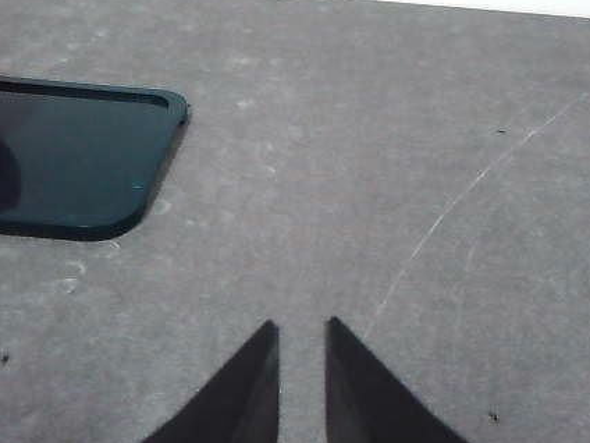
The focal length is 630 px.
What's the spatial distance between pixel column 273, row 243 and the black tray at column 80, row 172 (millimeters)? 123 millimeters
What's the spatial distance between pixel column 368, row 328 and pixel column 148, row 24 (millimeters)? 401 millimeters
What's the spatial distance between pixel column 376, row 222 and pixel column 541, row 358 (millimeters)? 112 millimeters
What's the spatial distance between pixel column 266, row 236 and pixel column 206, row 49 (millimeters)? 258 millimeters
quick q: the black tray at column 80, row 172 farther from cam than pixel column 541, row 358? yes
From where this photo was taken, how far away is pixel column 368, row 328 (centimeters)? 28.5 centimeters
